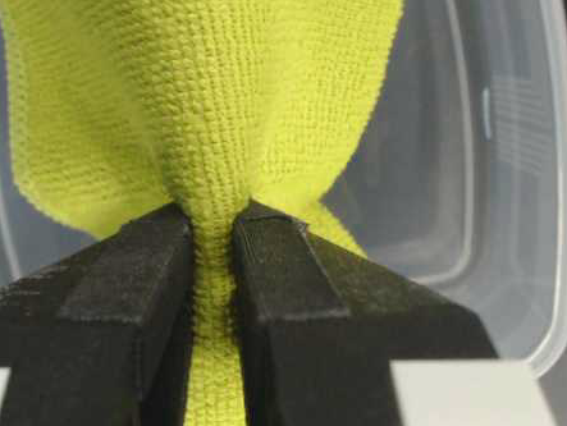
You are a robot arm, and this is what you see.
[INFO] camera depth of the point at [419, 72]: 27.2 centimeters
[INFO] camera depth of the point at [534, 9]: 25.5 centimeters
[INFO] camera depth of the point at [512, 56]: 26.2 centimeters
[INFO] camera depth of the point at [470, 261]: 27.9 centimeters
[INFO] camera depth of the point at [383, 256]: 28.0 centimeters
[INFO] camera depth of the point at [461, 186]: 27.6 centimeters
